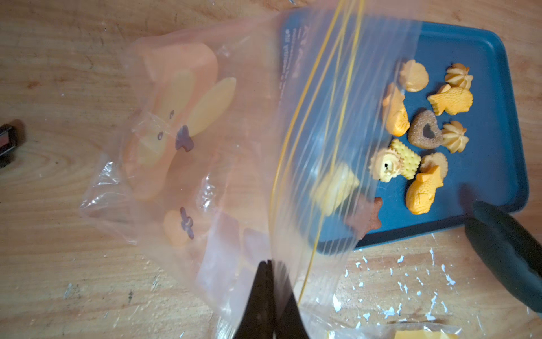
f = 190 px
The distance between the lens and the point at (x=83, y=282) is 166 mm.
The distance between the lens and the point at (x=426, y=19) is 291 mm.
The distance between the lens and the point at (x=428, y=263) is 254 mm.
